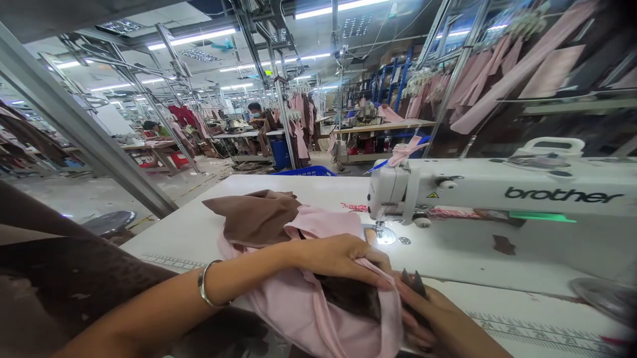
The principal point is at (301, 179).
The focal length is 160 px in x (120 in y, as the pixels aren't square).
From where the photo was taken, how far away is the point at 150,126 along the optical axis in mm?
2506

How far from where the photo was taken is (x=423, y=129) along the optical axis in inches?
69.16

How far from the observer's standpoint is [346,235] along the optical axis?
0.21 meters

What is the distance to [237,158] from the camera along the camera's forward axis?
2.60 meters

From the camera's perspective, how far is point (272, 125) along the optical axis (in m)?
2.12

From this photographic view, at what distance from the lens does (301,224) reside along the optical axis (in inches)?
10.93

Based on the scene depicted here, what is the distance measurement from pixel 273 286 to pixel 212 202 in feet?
0.84

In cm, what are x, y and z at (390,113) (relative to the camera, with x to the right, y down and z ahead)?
(101.4, -100.6, 179.3)

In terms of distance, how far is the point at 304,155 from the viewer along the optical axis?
7.453ft

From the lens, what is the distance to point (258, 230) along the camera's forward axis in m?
0.31

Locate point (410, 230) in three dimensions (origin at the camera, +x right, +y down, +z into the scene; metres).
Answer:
(0.244, 0.149, 0.351)

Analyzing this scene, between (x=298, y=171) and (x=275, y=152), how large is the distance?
720mm

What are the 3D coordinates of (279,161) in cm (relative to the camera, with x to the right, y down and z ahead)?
(-34.7, -37.5, 240.9)

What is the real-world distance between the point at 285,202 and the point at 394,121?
2068mm

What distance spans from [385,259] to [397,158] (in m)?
0.18

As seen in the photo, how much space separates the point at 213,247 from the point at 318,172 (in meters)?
1.46

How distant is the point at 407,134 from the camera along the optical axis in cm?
179.2
